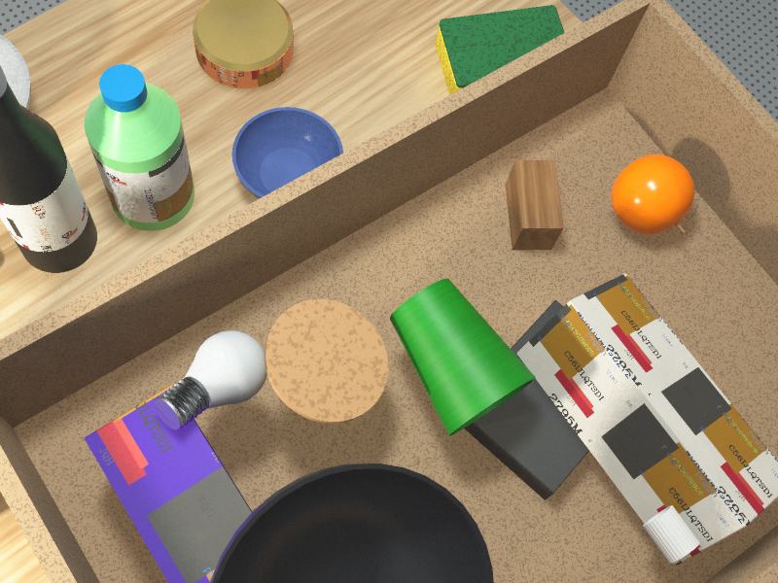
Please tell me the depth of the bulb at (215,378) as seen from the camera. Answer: 25.1 inches
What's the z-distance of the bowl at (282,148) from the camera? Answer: 32.9 inches
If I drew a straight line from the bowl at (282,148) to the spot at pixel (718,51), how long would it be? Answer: 59.5 inches
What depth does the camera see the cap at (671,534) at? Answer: 26.2 inches
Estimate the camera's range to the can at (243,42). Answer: 33.0 inches
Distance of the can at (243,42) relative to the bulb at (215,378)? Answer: 13.1 inches
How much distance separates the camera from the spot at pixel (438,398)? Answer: 27.0 inches
